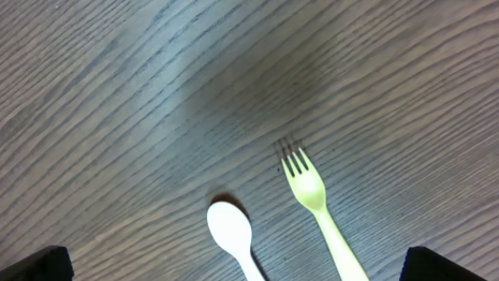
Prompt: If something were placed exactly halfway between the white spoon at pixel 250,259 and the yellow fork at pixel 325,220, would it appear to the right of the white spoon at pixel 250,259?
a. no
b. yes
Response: b

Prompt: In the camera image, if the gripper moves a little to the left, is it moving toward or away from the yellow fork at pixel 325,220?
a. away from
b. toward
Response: a

